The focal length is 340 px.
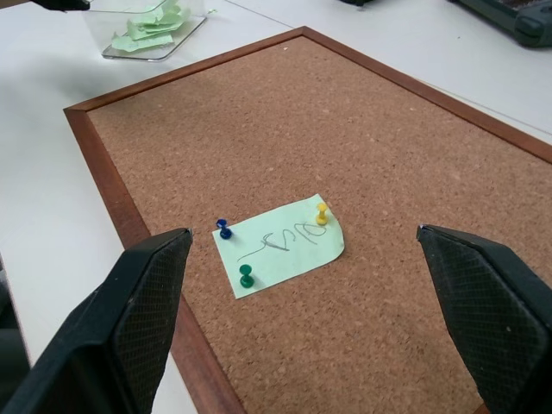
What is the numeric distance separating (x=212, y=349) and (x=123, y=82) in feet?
1.063

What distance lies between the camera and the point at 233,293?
0.186m

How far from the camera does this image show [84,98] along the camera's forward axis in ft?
1.162

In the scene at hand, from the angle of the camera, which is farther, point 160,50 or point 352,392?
point 160,50

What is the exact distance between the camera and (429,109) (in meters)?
0.289

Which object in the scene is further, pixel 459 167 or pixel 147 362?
pixel 459 167

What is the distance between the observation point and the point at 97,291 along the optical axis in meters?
0.066

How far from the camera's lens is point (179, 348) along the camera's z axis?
0.166 metres

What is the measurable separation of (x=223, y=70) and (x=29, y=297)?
273 millimetres

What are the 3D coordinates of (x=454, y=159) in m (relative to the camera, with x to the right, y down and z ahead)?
(0.134, -0.035, 0.245)

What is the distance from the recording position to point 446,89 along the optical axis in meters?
0.327

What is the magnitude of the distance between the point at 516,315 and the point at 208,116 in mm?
281

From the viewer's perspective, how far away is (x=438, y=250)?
92mm

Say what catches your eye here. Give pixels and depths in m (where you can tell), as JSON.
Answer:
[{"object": "green note", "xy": [281, 243], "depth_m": 0.206}, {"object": "clear box", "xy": [153, 27]}]

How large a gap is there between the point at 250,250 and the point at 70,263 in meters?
0.115

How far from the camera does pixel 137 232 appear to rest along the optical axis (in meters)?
0.217

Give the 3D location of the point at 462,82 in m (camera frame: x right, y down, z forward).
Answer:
(0.192, -0.126, 0.335)

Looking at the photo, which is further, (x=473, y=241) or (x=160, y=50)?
(x=160, y=50)
